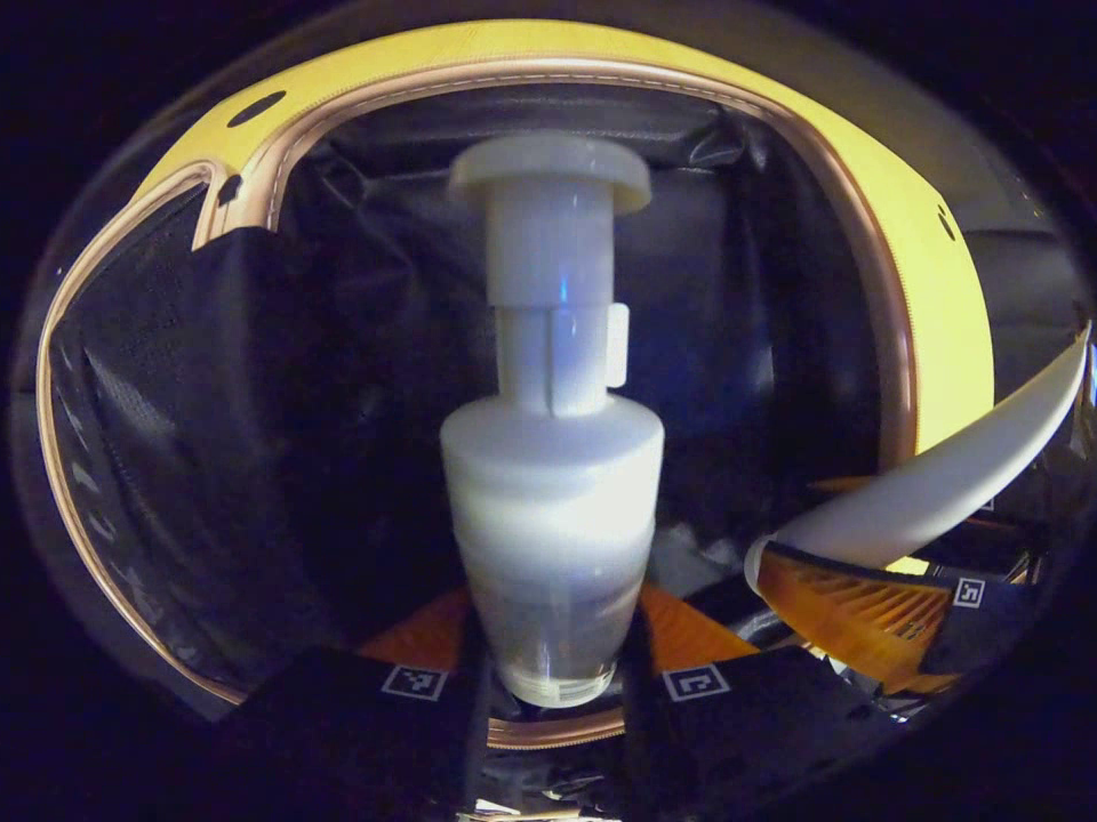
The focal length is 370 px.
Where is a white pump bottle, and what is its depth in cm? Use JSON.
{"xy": [553, 492], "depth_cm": 6.6}
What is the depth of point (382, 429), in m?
0.142
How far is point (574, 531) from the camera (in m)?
0.069
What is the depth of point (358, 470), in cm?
14.2
